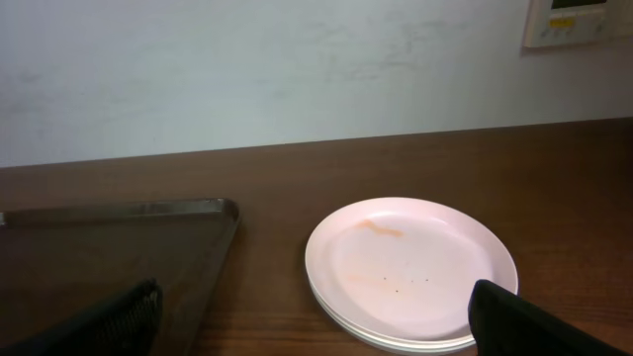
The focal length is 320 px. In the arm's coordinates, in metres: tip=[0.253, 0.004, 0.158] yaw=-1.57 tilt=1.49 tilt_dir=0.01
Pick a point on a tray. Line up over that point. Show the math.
Tray: at (80, 252)
Going straight down, the gripper lands: below the picture
Offset right in the picture ≈ -0.312 m
Offset up in the picture ≈ 0.229 m
Picture right, in the arm's axes = (cos(yaw), sin(yaw)) = (cos(-1.57), sin(-1.57)) = (0.001, -1.000)
Picture up, in the arm's axes = (-sin(yaw), cos(yaw)) = (1.000, 0.001)
Move = offset right × picture right + offset up × picture up = -0.312 × (0.001, -1.000) + 0.229 × (1.000, 0.001) = (0.229, 0.312) m
Goal = tip + move = (0.253, 0.004) + (0.229, 0.312) = (0.482, 0.316) m
Distance to move = √(0.229² + 0.312²) = 0.387 m
Lined up to begin with (within 0.02 m)? 0.387 ≥ 0.02, so no
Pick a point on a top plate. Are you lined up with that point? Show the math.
Top plate: at (401, 252)
Going straight down, the gripper lands: below the picture
Offset right in the picture ≈ 0.071 m
Offset up in the picture ≈ 0.182 m
Picture right, in the arm's axes = (cos(yaw), sin(yaw)) = (cos(-1.57), sin(-1.57)) = (0.001, -1.000)
Picture up, in the arm's axes = (-sin(yaw), cos(yaw)) = (1.000, 0.001)
Move = offset right × picture right + offset up × picture up = 0.071 × (0.001, -1.000) + 0.182 × (1.000, 0.001) = (0.182, -0.071) m
Goal = tip + move = (0.253, 0.004) + (0.182, -0.071) = (0.435, -0.067) m
Distance to move = √(0.182² + (-0.071)²) = 0.195 m
Lined up (within 0.02 m)? 0.195 ≥ 0.02, so no
